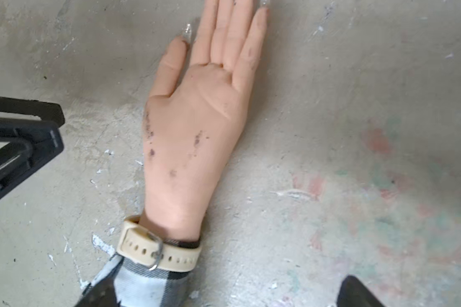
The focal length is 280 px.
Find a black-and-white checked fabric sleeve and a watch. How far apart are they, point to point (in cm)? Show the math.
Black-and-white checked fabric sleeve: pixel (150, 292), depth ≈ 17.8 cm
Watch: pixel (141, 245), depth ≈ 17.8 cm
Gap across the image ≈ 2.8 cm
Depth gap = 17.8 - 17.8 = 0.0 cm
Distance = √(gap across the image² + depth gap²) = √(2.8² + 0.0²) = 2.8 cm
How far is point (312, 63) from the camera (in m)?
0.203
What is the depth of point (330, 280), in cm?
18.3
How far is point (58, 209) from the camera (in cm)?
29.3
